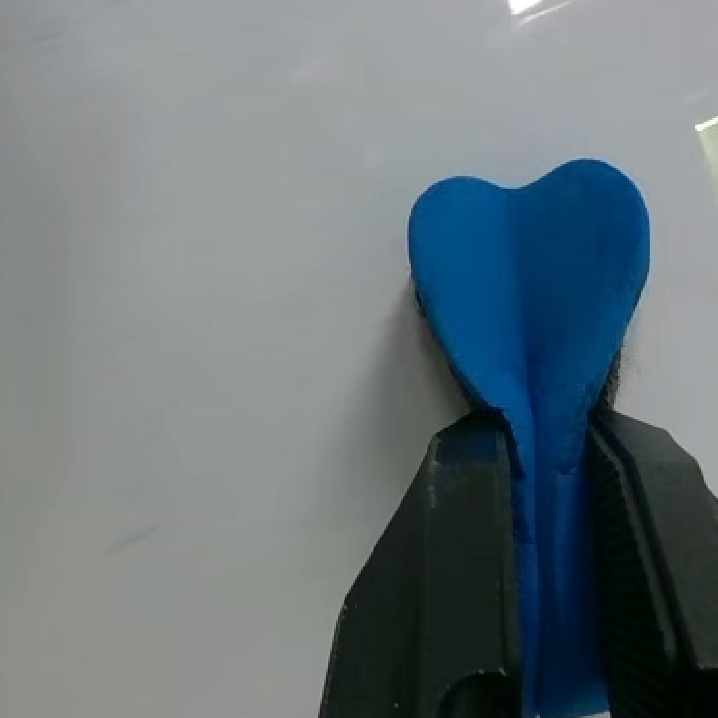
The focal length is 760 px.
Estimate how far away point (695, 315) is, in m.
0.121
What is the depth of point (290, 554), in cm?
11.4
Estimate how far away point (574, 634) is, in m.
0.085
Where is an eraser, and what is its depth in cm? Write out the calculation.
Position in the image: (533, 275)
Edges: (529, 184), (529, 715)
Size in the image = 715 - 184 = 531 px
Physical size ≈ 6.9 cm
Distance from the camera = focal length · physical size / size in the image = 760 · 6.9 / 531 = 9.9 cm
